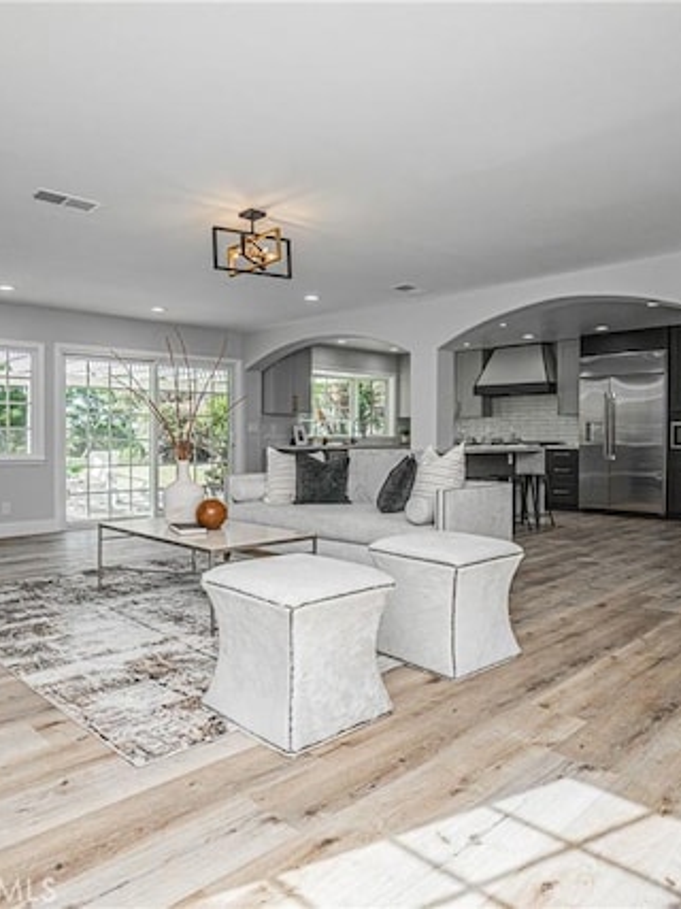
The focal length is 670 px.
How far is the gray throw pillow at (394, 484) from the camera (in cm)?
450.0
